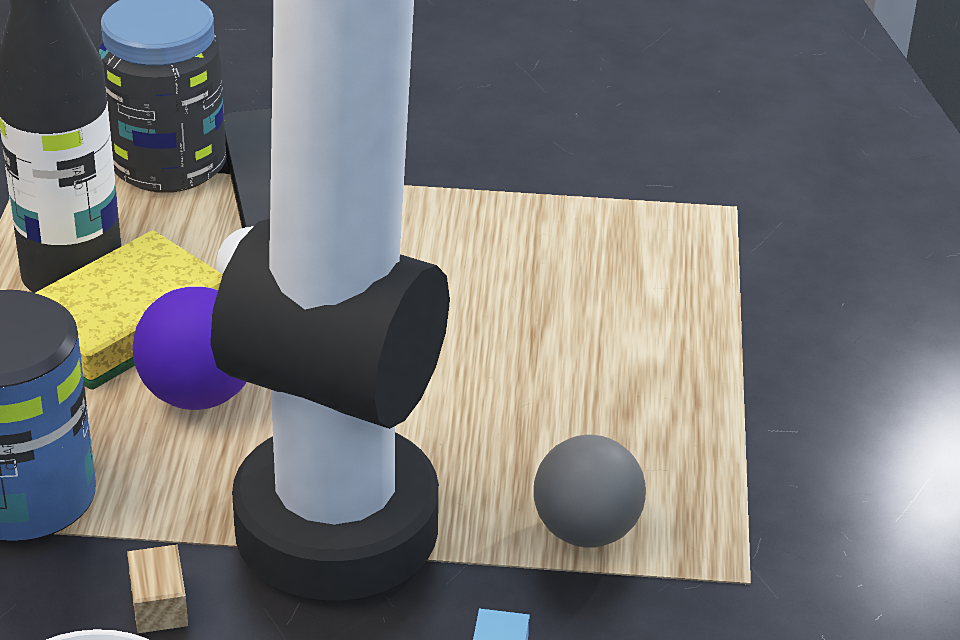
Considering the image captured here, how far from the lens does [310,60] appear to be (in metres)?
0.88

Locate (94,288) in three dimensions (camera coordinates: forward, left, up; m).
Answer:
(1.178, 0.217, 0.018)

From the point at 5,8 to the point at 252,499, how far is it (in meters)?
0.58

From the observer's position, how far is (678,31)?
1.47 metres

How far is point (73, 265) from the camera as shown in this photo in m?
1.20

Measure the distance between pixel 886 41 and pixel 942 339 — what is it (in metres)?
0.34

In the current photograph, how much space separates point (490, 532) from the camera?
3.510 feet

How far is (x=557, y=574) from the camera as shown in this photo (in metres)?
1.05

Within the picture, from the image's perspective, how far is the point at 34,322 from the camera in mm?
1019

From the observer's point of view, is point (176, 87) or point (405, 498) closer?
point (405, 498)

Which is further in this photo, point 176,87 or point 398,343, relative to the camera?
point 176,87

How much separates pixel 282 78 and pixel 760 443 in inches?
14.78

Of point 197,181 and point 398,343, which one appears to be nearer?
point 398,343

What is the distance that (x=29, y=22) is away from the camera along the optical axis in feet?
3.65

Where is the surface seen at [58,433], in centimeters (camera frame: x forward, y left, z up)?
(102.2, 20.6, -5.5)

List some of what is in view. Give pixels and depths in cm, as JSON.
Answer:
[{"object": "block", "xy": [157, 588], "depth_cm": 100.2}, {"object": "jar", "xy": [163, 93], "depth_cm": 124.8}]

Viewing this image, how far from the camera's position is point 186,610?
100.7cm

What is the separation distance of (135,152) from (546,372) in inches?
11.81
